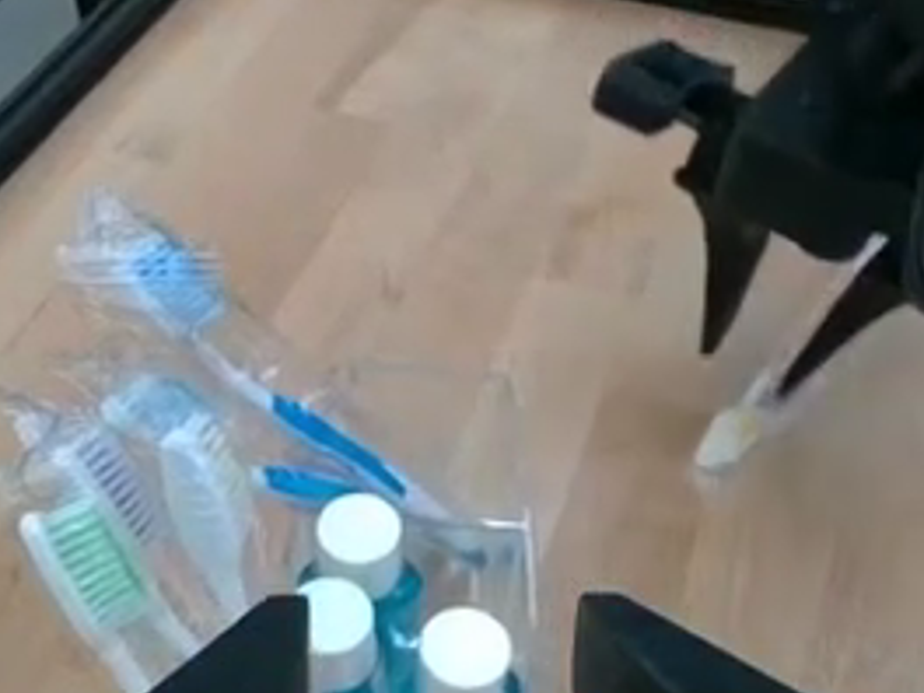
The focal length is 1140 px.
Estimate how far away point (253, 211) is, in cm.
52.3
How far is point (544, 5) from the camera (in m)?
0.62
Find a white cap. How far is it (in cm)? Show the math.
Pixel: (467, 638)
Edge pixels: (421, 666), (509, 666)
Apparent size = 509 - 421 = 88 px
Actual size ≈ 2.1 cm
Distance from the camera = focal length × actual size / apparent size = 1140 × 2.1 / 88 = 27.2 cm
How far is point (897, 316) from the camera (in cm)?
46.9
